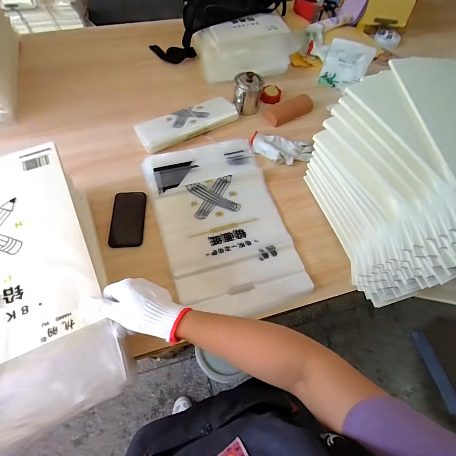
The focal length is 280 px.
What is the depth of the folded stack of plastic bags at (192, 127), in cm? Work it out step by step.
Edge pixels: (140, 141), (233, 104)
Physical size ≈ 29.0 cm
Size in the image = √((233 - 140)² + (141 - 104)²) = 100 px
Depth = focal length × physical size / size in the image = 280 × 29.0 / 100 = 81.2 cm
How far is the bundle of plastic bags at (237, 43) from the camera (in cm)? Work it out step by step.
Edge pixels: (197, 55), (292, 37)
Physical size ≈ 31.4 cm
Size in the image = √((292 - 197)² + (55 - 37)²) = 97 px
Depth = focal length × physical size / size in the image = 280 × 31.4 / 97 = 90.6 cm
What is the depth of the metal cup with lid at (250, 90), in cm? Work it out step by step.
Edge pixels: (248, 71), (248, 115)
Physical size ≈ 13.4 cm
Size in the image = 115 - 71 = 44 px
Depth = focal length × physical size / size in the image = 280 × 13.4 / 44 = 85.3 cm
